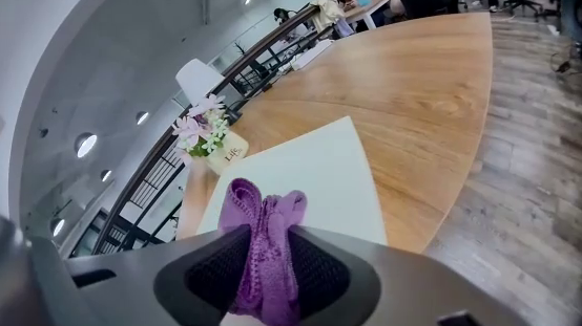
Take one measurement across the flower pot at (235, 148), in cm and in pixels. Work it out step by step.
Physical size ≈ 12.2 cm
Opposite edges: (213, 170), (242, 137)
Size in the image = √((242 - 213)² + (170 - 137)²) = 44 px
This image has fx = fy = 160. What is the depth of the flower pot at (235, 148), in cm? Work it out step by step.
Depth = focal length × physical size / size in the image = 160 × 12.2 / 44 = 44.4 cm
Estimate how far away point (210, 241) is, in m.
0.080
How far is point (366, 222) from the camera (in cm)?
9.4
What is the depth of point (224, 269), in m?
0.077
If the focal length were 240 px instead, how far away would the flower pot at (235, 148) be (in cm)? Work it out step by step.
Depth = focal length × physical size / size in the image = 240 × 12.2 / 44 = 66.5 cm
